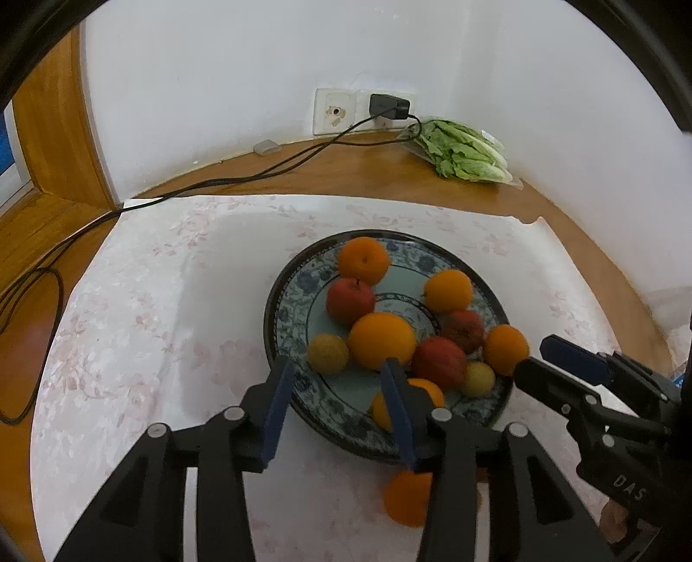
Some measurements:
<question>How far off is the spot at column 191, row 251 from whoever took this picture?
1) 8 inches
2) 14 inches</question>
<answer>1</answer>
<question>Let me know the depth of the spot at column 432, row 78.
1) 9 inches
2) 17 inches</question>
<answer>2</answer>
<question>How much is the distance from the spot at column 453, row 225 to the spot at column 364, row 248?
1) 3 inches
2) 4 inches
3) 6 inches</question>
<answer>3</answer>
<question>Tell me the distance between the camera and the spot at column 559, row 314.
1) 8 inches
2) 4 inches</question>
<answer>1</answer>
